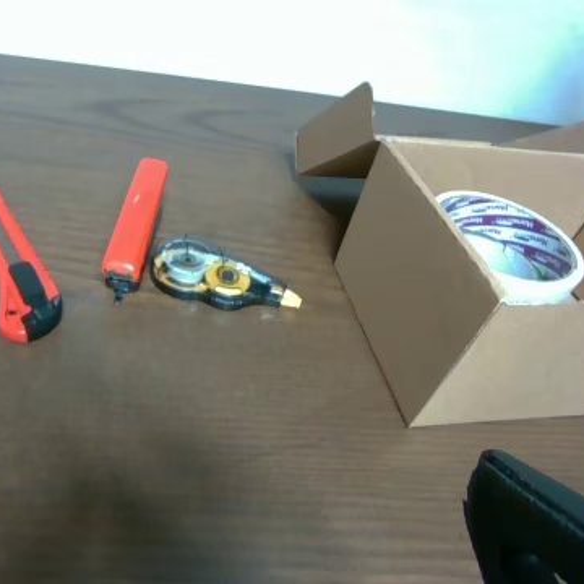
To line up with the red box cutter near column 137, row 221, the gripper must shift left.
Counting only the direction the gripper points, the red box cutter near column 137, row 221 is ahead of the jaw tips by 234 mm.
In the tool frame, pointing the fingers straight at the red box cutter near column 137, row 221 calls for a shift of 51 mm to the left and 29 mm down.
